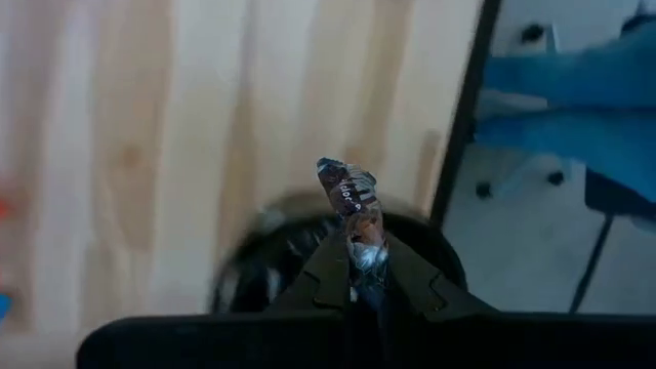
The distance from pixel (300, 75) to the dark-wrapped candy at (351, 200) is 165 millimetres.
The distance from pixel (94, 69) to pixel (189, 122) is 63 millimetres.
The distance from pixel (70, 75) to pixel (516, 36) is 1436 millimetres.
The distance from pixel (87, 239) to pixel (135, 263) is 36 millimetres.
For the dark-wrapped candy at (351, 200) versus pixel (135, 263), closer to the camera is the dark-wrapped candy at (351, 200).
